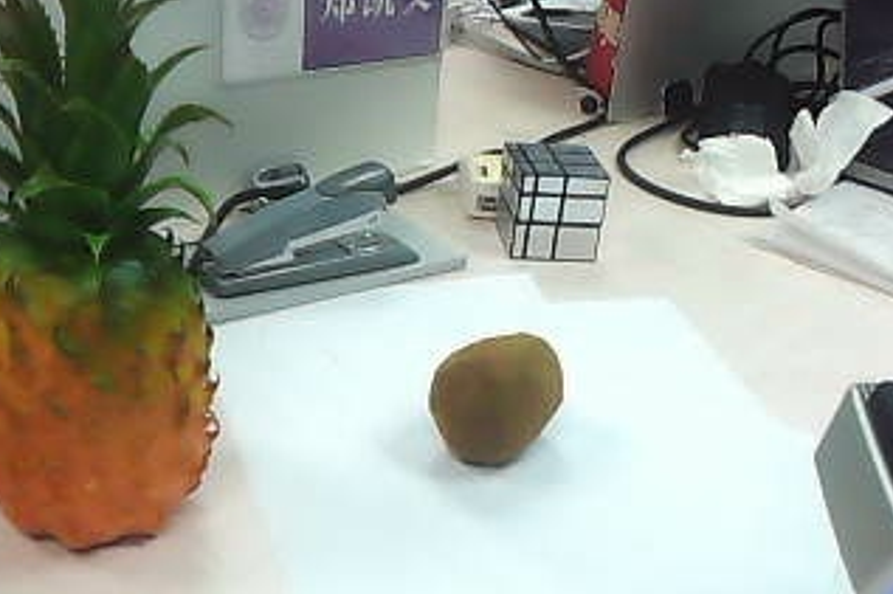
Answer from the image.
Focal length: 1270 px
Can u tell how long the stapler at column 316, row 235 is
Give it in millimeters.
109 millimetres
Ignore everything else; how wide is the kiwi? Give it in millimeters.
63 millimetres
Tell me the distance from the viewpoint to the stapler at column 316, row 235. Give it in millimeters.
738 millimetres
Please tell me the depth of the kiwi as seen from the camera. Give it in millimeters.
586 millimetres
